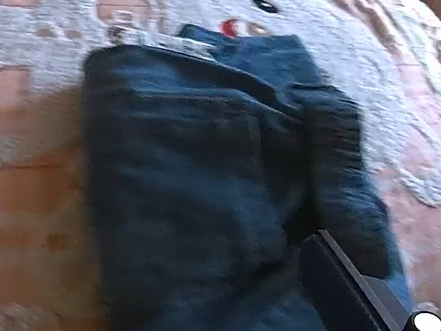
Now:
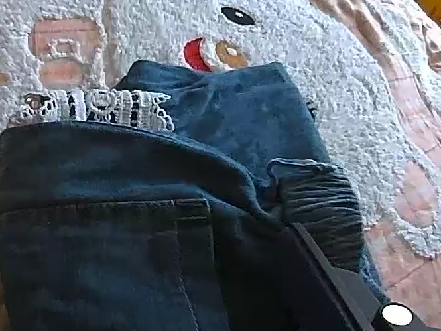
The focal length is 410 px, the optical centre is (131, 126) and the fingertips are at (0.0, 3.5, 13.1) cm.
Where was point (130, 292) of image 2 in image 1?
[189, 165]
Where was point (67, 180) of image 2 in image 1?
[142, 80]
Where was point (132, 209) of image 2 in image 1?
[192, 102]
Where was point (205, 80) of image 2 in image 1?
[238, 39]
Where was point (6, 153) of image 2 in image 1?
[91, 65]
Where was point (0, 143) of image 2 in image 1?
[81, 70]
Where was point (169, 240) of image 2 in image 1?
[221, 126]
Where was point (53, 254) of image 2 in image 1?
[129, 131]
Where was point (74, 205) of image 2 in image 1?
[148, 96]
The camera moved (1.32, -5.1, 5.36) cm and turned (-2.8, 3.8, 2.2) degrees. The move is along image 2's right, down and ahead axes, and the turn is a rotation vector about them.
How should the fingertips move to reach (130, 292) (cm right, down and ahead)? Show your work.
In image 1: (189, 165)
Lens distortion: significant, but it mostly cancels in the depth
Without the rotation = (189, 165) rotated by (2.8, -3.8, -2.2) degrees = (162, 143)
Shift in y = 143 - 292 = -149 px
Pixels from centre = 143 - 126 = 17 px
Depth = (focal length × move down - pixels from centre × move ahead) / shift = (410 × (-5.1) - 17 × 5.36) / (-149) = (-2091 - 91.12) / (-149) = -2182.12 / (-149) = 14.6 cm
Right of the camera ≈ 0.0 cm
Down from the camera ≈ 6.3 cm
From the fingertips = (right, down, depth) - fingertips = (0.0, 6.3, 14.6) - (0.0, 3.5, 13.1) = (0.0, 2.8, 1.5) cm
Would closing now pinch that exact spot? no
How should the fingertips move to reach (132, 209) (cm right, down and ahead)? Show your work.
In image 1: (192, 102)
Lens distortion: small
Without the rotation = (192, 102) rotated by (2.8, -3.8, -2.2) degrees = (163, 80)
Shift in y = 80 - 209 = -129 px
Pixels from centre = 80 - 126 = -46 px
Depth = (focal length × move down - pixels from centre × move ahead) / shift = (410 × (-5.1) - (-46) × 5.36) / (-129) = (-2091 - (-246.56)) / (-129) = -1844.44 / (-129) = 14.3 cm
Right of the camera = (x - centre x) × depth / focal length = (132 - 131) × 14.3 / 410 = 0.0 cm
Down from the camera = (y - centre y) × depth / focal length = (209 - 126) × 14.3 / 410 = 2.9 cm
From the fingertips = (right, down, depth) - fingertips = (0.0, 2.9, 14.3) - (0.0, 3.5, 13.1) = (0.0, -0.6, 1.2) cm
Would closing now pinch that exact spot? maybe
